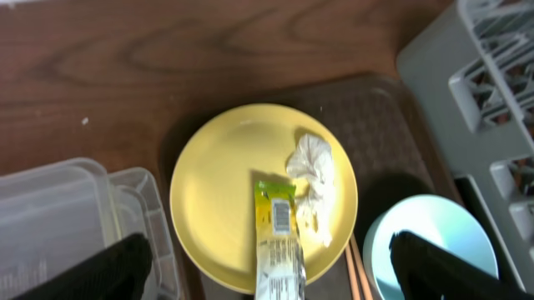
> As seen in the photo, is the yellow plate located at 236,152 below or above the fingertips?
Above.
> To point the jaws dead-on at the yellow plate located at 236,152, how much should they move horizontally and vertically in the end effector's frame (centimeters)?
Left by 3.4 centimeters; down by 5.8 centimeters.
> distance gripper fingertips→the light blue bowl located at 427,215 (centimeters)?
24.1 centimeters.
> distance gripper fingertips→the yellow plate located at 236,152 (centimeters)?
20.1 centimeters.
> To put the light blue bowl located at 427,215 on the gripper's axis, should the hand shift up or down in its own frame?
Down.
